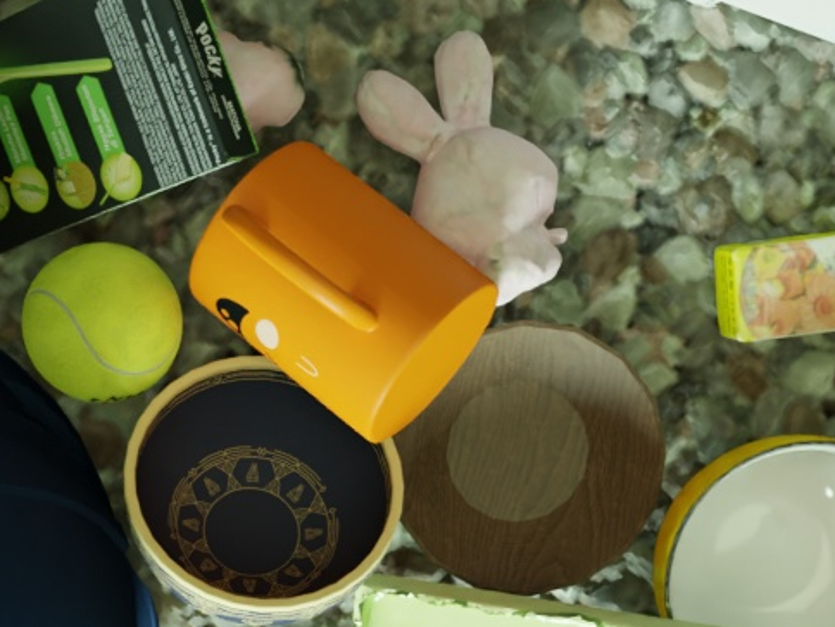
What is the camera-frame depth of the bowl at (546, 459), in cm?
67.7
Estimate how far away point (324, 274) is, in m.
0.57
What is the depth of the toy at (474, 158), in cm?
64.7
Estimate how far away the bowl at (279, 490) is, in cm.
65.8
